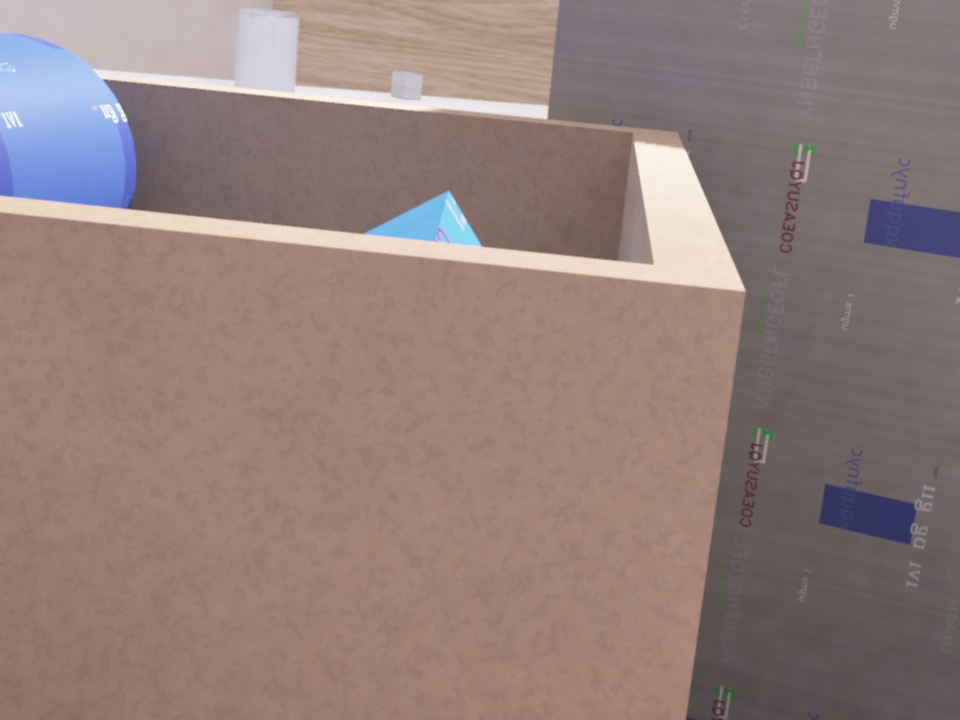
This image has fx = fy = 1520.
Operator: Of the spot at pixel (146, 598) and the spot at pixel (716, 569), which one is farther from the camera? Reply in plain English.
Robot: The spot at pixel (716, 569) lies farther out.
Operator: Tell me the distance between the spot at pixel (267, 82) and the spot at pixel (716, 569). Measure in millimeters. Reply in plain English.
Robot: That's roughly 1498 mm.
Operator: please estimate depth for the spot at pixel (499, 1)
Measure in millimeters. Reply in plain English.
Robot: Looks like 3209 mm.
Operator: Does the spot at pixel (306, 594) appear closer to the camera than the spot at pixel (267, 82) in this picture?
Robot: yes
